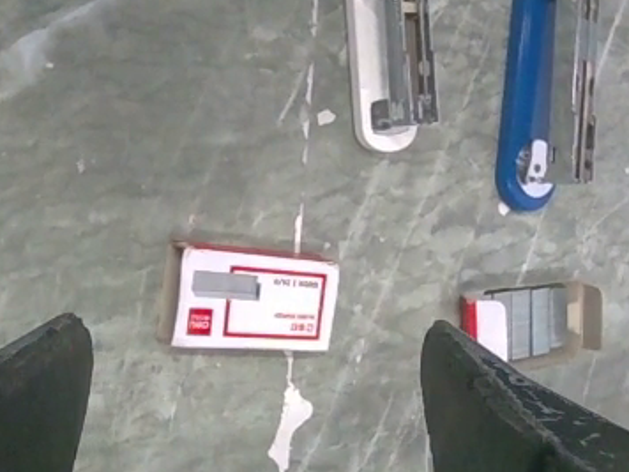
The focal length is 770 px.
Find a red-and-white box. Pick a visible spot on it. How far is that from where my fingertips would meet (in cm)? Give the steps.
Where the fingertips would meet: pixel (252, 333), depth ≈ 14.9 cm
Red-and-white box: pixel (253, 297), depth ≈ 29.2 cm
Ahead = object depth − fingertip depth = 29.2 − 14.9 = 14.3 cm
Right of the fingertips ≈ -0.6 cm
Down from the fingertips ≈ 0.3 cm
Distance = √(ahead² + right² + down²) = √(14.3² + (-0.6)² + 0.3²) = 14.3 cm
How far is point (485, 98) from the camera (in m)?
0.37
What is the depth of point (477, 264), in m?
0.37
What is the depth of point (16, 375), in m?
0.11
